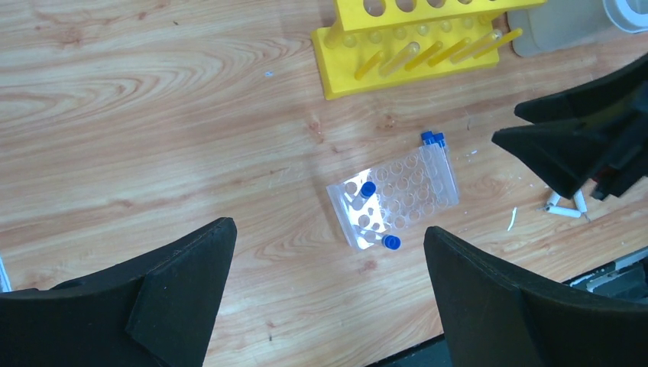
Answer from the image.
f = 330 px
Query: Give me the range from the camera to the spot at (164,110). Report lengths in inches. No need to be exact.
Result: 13
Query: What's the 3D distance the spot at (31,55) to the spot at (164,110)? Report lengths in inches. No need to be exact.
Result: 5
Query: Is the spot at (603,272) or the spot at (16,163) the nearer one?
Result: spot at (16,163)
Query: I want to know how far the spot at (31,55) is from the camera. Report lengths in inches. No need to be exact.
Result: 12
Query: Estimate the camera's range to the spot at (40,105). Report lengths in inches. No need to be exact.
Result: 12
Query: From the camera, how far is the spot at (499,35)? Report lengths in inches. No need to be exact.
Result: 13
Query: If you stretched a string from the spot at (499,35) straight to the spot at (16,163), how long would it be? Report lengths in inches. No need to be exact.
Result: 19
